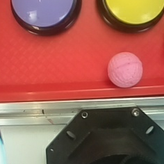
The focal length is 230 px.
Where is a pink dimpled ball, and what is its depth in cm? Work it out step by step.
Pixel: (124, 69)
Edges: (107, 70), (142, 70)
Size in the image = 142 - 107 = 35 px
Physical size: about 4.0 cm
Depth = focal length * physical size / size in the image = 230 * 4.0 / 35 = 26.3 cm
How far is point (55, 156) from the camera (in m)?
0.263
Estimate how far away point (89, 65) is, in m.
0.285
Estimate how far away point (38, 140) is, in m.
0.279
